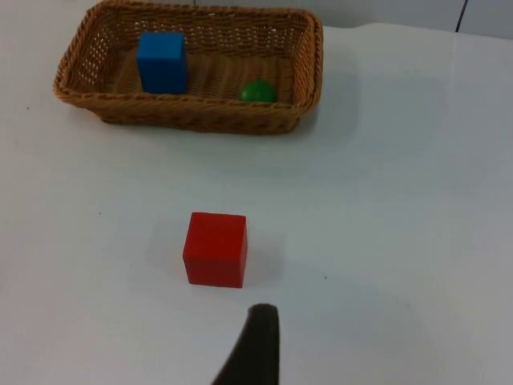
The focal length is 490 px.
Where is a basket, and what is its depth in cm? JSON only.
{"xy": [237, 46], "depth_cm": 64.1}
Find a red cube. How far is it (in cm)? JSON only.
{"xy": [216, 242], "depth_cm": 41.4}
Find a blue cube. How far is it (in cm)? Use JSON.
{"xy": [161, 51], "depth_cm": 56.1}
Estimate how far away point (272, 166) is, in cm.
54.0
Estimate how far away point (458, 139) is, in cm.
56.0
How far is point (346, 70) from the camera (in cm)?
64.6
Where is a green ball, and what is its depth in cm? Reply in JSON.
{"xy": [257, 90], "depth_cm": 54.4}
